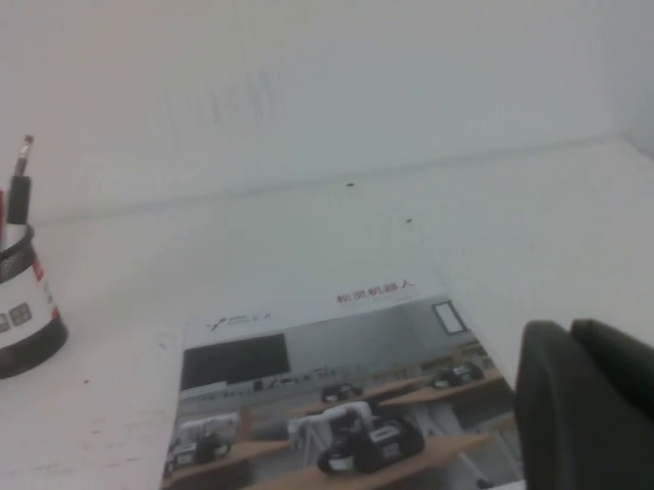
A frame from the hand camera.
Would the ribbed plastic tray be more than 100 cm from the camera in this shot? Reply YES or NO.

The camera can't see the ribbed plastic tray from here.

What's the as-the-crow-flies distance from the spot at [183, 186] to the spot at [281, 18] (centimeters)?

Around 24.2 cm.

